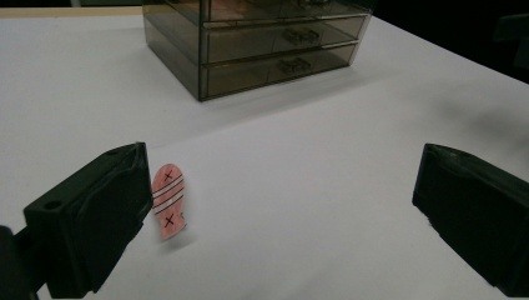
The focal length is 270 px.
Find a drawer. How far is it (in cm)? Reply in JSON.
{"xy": [230, 44], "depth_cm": 23.2}
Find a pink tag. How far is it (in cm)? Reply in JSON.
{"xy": [167, 184], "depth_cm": 17.0}
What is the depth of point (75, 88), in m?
0.23
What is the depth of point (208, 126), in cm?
22.6
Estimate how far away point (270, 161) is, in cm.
20.9
